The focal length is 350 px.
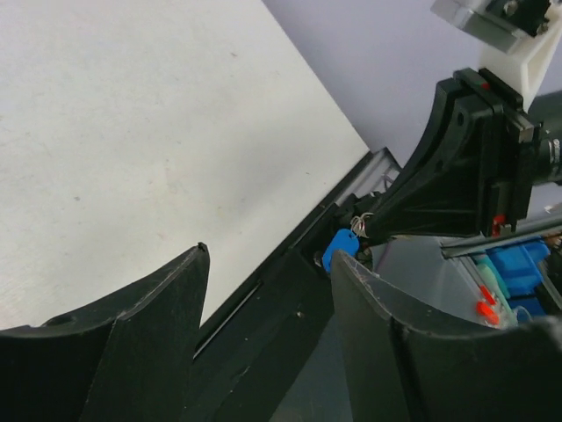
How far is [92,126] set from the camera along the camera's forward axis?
1.484 ft

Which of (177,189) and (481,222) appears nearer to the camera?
(481,222)

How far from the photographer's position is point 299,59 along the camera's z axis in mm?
759

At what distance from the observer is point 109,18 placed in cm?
51.8

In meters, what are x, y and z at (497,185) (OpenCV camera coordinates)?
(0.134, -0.018, 0.211)

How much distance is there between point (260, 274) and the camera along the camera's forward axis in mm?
529

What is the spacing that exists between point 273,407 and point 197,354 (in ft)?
0.44

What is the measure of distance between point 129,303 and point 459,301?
0.90m

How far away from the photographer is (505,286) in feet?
3.28

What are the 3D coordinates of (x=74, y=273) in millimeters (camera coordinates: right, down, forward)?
(-233, 67, 388)

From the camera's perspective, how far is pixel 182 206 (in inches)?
19.32

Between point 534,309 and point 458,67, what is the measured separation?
4.628ft

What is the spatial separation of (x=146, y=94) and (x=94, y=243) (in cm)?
23.9

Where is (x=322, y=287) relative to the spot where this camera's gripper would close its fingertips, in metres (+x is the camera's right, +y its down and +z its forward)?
(0.079, 0.105, 0.439)

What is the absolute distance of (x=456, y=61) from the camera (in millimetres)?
651

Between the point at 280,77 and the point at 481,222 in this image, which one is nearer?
the point at 481,222

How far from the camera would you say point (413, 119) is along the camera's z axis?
0.76 metres

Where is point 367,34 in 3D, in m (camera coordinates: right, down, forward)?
(0.184, -0.376, 0.715)

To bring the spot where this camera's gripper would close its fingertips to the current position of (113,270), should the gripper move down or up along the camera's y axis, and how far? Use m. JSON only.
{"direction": "down", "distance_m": 0.049}

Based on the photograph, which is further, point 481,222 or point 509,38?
point 481,222

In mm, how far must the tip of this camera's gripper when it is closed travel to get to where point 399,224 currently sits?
149

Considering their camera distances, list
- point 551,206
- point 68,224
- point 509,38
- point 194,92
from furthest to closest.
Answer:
1. point 551,206
2. point 194,92
3. point 68,224
4. point 509,38

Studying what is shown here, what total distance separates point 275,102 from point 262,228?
0.27 m

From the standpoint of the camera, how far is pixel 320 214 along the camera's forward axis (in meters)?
0.64

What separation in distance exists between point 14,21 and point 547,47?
567 millimetres

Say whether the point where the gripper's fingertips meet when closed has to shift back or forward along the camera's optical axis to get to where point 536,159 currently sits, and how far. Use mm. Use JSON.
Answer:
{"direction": "forward", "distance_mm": 42}

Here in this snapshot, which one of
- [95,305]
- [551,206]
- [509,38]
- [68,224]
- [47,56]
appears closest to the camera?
[95,305]
